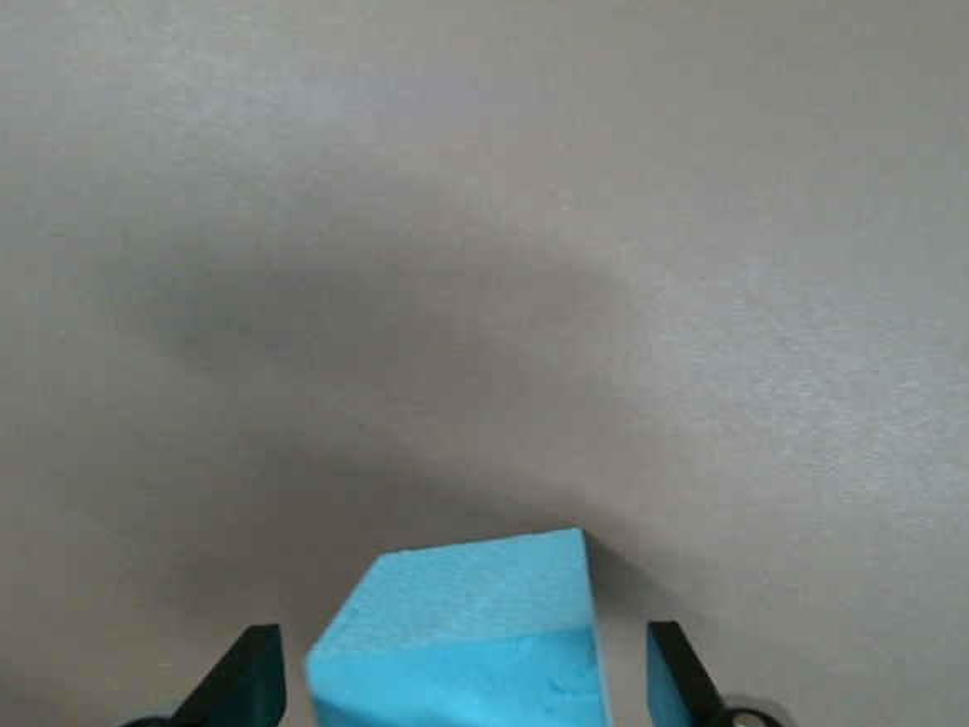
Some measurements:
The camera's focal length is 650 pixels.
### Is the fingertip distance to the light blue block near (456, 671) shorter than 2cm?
nope

